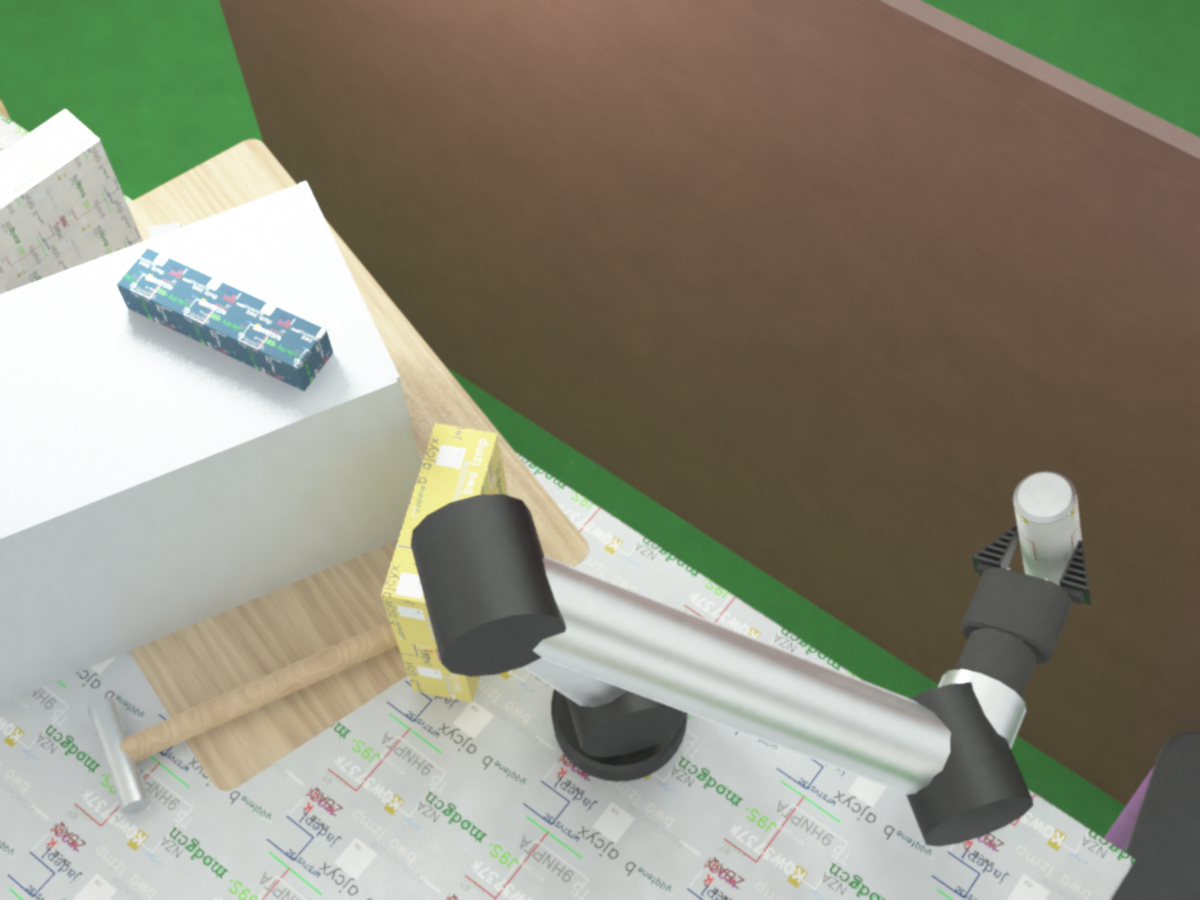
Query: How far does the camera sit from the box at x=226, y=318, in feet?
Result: 4.8 ft
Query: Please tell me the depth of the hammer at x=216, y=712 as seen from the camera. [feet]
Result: 5.2 ft
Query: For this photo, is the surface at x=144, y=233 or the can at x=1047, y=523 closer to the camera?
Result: The can at x=1047, y=523
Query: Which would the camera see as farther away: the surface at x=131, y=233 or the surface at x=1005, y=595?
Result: The surface at x=131, y=233
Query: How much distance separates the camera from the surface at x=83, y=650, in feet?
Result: 5.3 ft
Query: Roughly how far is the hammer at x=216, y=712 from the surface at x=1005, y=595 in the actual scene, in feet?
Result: 2.4 ft
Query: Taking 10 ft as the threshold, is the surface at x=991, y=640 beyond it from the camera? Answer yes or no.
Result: No
